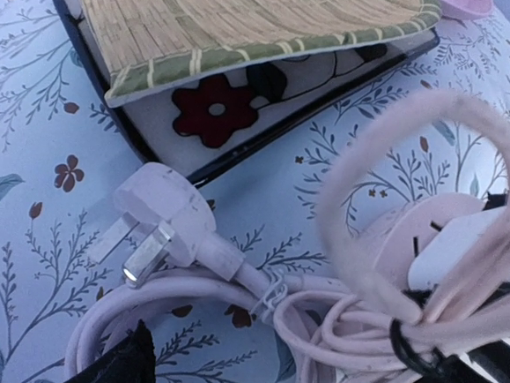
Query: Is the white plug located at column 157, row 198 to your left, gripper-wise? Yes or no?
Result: yes
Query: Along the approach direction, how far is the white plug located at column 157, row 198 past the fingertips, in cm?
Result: roughly 1.5 cm
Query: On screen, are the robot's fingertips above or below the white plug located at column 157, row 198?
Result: below
